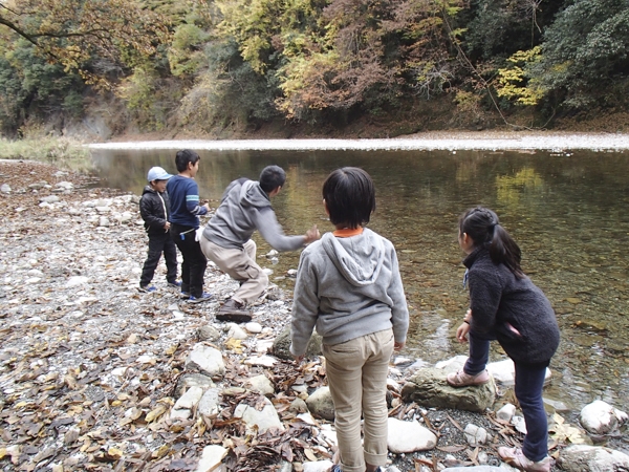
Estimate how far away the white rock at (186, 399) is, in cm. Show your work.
Opposite edges: (200, 386), (178, 409)
True size ≈ 18.1 cm
Size in the image = √((200 - 178)² + (409 - 386)²) = 32 px
Focal length ≈ 420 px
Distance = focal length · true size / size in the image = 420 · 18.1 / 32 = 237.6 cm
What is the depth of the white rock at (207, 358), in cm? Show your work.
Opposite edges: (188, 354), (225, 370)
True size ≈ 26.7 cm
Size in the image = √((225 - 188)² + (370 - 354)²) = 40 px
Distance = focal length · true size / size in the image = 420 · 26.7 / 40 = 280.4 cm
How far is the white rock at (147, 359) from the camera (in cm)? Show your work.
Opposite edges: (135, 360), (156, 362)
True size ≈ 14.8 cm
Size in the image = √((156 - 135)² + (362 - 360)²) = 21 px
Distance = focal length · true size / size in the image = 420 · 14.8 / 21 = 296.0 cm
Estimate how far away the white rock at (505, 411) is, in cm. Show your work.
Opposite edges: (512, 404), (499, 421)
True size ≈ 12.4 cm
Size in the image = √((512 - 499)² + (421 - 404)²) = 21 px
Distance = focal length · true size / size in the image = 420 · 12.4 / 21 = 248.0 cm
